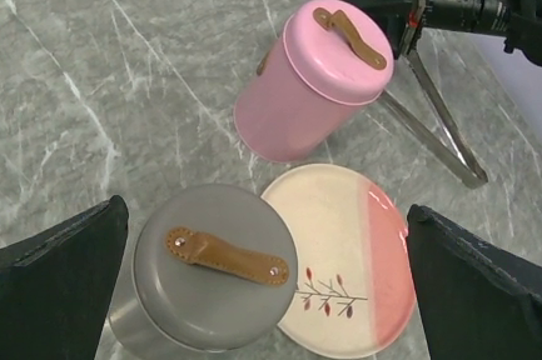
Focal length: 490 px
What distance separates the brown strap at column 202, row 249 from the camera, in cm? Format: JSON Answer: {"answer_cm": 29.2}
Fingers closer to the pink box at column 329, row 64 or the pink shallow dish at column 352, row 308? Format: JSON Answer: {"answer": "pink box"}
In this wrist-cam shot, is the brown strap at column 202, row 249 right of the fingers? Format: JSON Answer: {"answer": false}
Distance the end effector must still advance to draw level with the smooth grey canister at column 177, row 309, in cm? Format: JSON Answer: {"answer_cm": 3.0}
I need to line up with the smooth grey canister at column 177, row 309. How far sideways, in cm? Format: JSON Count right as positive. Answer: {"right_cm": -5.8}
